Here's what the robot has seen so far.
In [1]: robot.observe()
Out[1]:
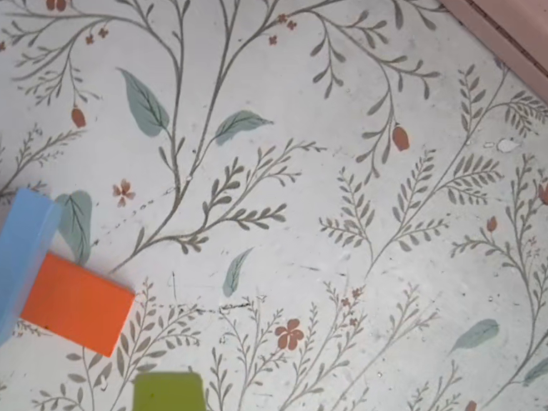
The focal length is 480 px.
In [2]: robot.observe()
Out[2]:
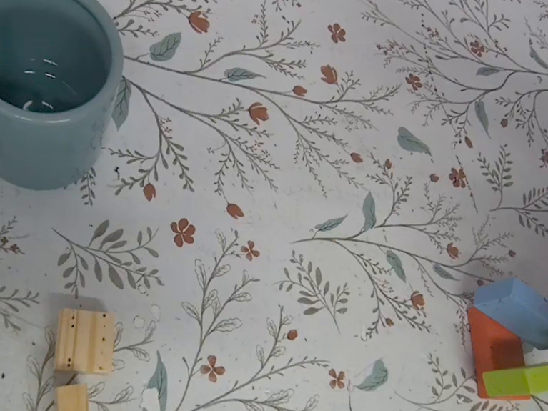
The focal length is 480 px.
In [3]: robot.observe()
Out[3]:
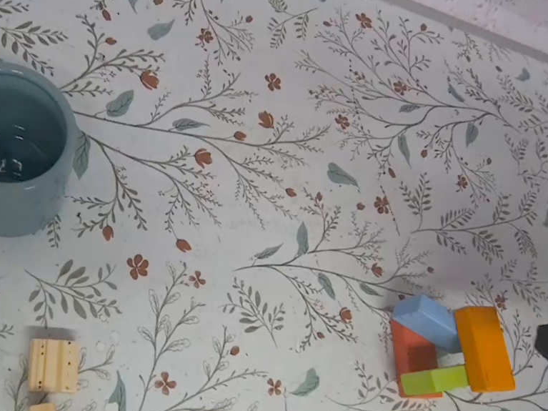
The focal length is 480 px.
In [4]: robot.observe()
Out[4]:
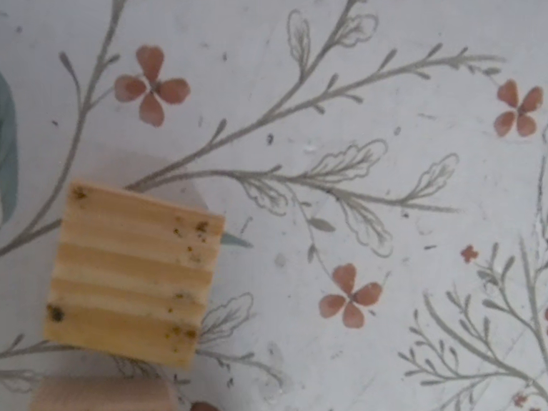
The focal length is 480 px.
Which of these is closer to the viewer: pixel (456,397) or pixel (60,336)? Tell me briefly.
Going with pixel (60,336).
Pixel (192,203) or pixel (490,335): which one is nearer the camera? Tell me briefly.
Pixel (192,203) is closer to the camera.
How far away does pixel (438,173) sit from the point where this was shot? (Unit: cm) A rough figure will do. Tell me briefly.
12 cm, roughly.
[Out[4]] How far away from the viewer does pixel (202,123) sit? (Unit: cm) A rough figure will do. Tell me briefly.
Estimated at 10 cm.
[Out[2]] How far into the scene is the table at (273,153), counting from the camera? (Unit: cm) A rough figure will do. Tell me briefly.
Close to 35 cm.
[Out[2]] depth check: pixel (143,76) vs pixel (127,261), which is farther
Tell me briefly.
It would be pixel (143,76).
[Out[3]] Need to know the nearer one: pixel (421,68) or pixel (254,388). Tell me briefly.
The closer one is pixel (254,388).
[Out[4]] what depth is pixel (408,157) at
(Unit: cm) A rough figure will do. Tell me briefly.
12 cm.
